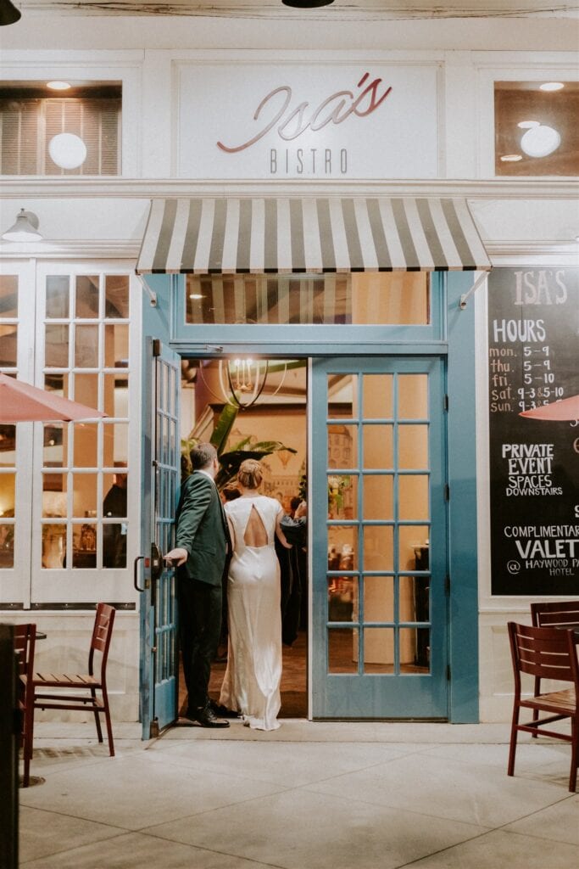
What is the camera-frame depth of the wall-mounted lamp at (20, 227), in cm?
678.1
